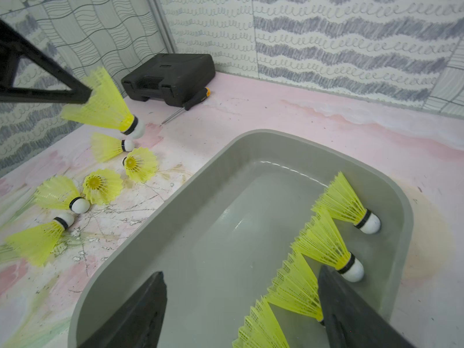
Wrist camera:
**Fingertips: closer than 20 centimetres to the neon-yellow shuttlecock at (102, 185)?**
nope

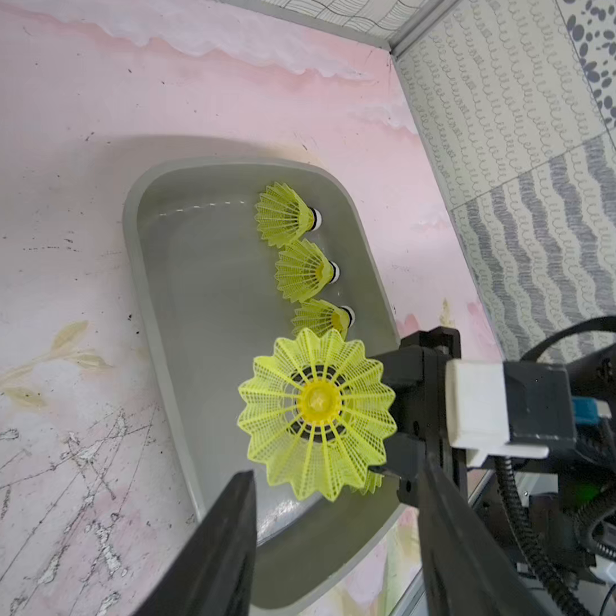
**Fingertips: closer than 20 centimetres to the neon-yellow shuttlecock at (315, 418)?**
yep

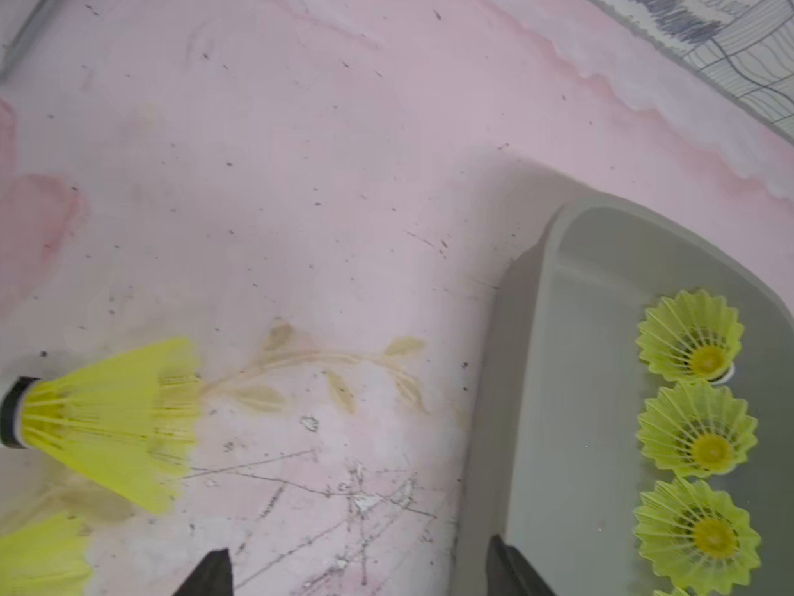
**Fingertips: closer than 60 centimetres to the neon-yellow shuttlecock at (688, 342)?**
yep

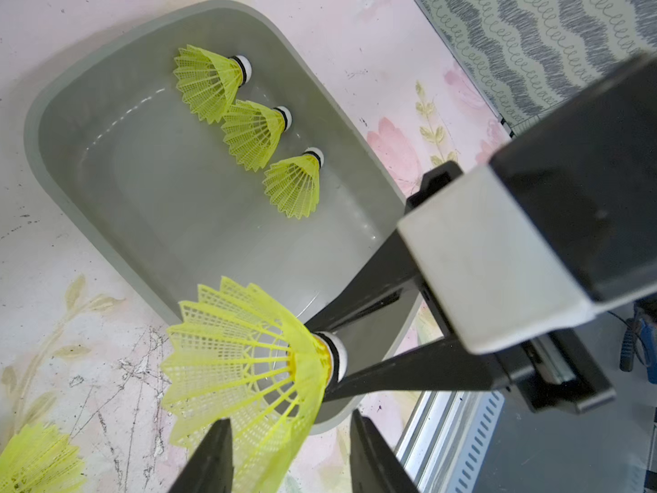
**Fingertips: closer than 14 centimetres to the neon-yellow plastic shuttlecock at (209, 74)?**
nope

